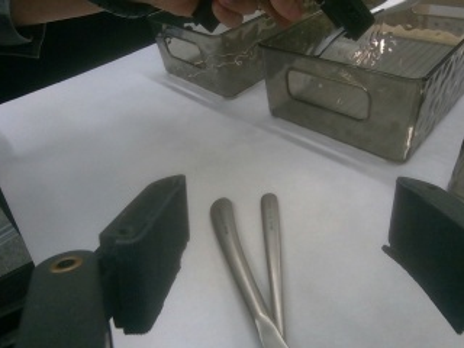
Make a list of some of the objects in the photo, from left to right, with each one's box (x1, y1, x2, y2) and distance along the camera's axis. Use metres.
1. clear gray plastic bin: [148, 12, 283, 99]; 0.349 m
2. silver metal utensil: [210, 199, 289, 348]; 0.238 m
3. silver metal utensil: [261, 193, 286, 338]; 0.240 m

